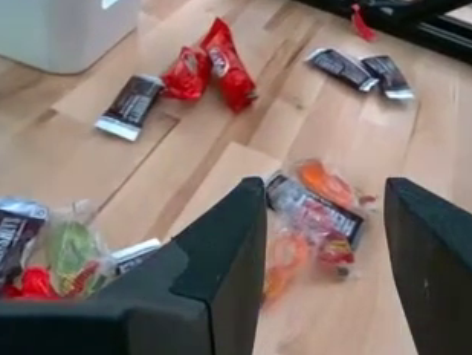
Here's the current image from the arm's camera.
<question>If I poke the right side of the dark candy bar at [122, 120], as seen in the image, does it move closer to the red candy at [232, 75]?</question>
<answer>no</answer>
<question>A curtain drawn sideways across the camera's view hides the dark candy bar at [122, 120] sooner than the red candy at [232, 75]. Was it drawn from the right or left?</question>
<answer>left</answer>
